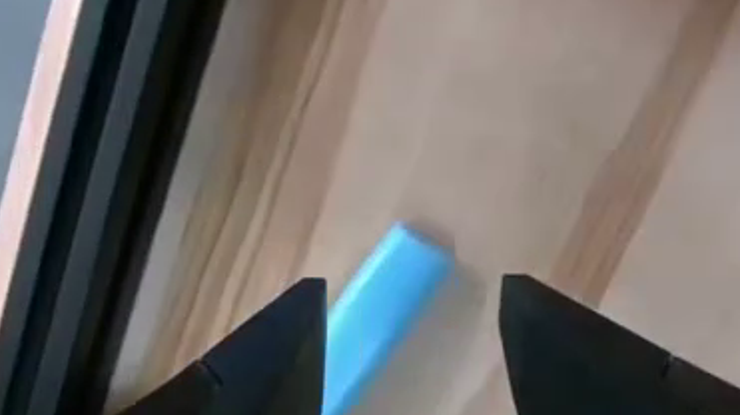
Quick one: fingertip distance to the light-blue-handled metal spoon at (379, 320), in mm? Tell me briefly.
Around 18 mm, I'd say.

